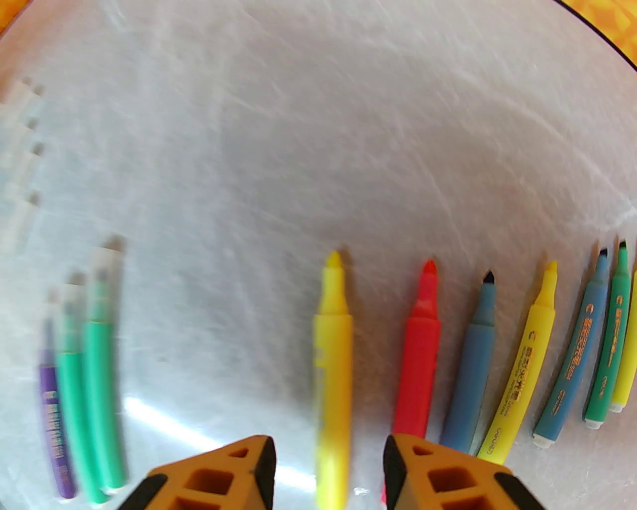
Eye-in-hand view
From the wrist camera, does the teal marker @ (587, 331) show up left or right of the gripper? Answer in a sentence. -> Compared with the jaws, the teal marker @ (587, 331) is off to the right.
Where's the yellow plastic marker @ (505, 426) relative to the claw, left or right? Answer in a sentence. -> Aligning the TCP with the yellow plastic marker @ (505, 426) requires a shift to the right.
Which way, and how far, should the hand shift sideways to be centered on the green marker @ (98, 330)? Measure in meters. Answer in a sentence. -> The lateral move that lines the hand up with the green marker @ (98, 330) is 0.111 m to the left.
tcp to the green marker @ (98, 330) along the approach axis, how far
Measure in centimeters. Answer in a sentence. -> Looking down the gripper's axis, the fingertips are behind the green marker @ (98, 330) by 4.9 cm.
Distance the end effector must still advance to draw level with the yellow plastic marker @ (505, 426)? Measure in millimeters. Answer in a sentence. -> The remaining forward travel before the fingers are even with the yellow plastic marker @ (505, 426) is 24 mm.
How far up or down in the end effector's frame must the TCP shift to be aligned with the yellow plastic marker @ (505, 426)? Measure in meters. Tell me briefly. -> Move 0.041 m down.
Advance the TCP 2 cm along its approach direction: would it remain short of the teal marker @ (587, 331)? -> Yes
